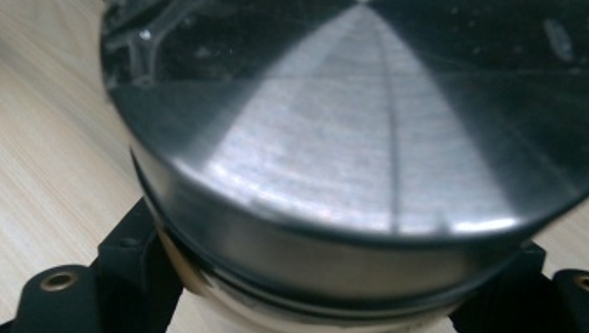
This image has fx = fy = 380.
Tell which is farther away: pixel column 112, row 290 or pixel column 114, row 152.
pixel column 114, row 152
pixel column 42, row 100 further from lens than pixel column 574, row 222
no
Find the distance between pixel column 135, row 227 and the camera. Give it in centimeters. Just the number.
7.8
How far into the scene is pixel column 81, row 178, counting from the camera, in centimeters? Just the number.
30.6
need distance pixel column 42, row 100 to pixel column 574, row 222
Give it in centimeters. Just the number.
51.5
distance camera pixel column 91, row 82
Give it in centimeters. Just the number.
33.6
